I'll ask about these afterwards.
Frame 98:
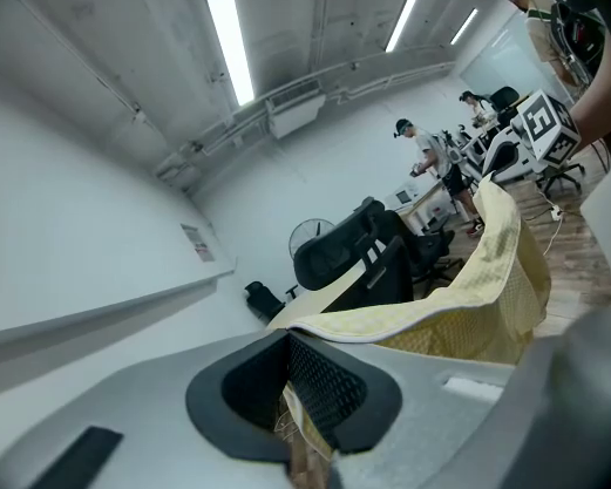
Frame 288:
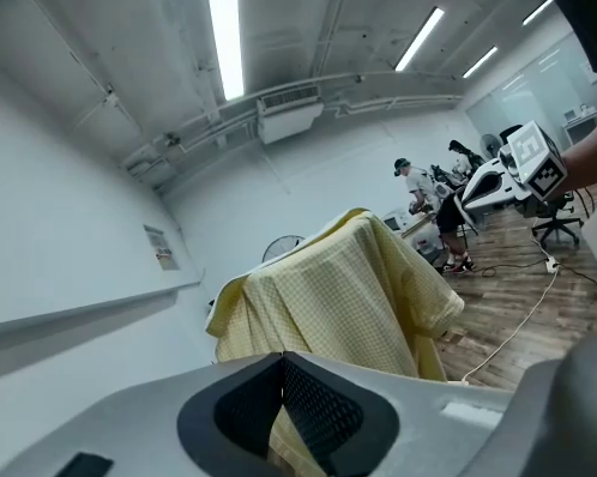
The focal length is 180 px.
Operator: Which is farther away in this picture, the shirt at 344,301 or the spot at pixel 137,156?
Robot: The spot at pixel 137,156
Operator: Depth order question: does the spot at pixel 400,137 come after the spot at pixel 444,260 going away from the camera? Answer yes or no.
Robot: Yes
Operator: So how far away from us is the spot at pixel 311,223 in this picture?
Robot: Approximately 2.97m
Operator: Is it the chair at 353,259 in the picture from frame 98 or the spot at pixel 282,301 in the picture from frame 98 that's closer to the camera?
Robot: The chair at 353,259 in the picture from frame 98
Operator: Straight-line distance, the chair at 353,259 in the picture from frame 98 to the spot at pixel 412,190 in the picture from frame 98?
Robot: Approximately 2.43m
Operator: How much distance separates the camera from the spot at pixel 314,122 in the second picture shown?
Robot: Approximately 3.32m
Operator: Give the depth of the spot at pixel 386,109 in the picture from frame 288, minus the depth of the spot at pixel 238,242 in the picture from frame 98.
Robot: 0.94m
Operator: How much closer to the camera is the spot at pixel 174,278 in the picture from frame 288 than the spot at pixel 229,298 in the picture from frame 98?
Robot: 0.48m
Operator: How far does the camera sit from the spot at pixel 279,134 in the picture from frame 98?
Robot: Approximately 2.78m
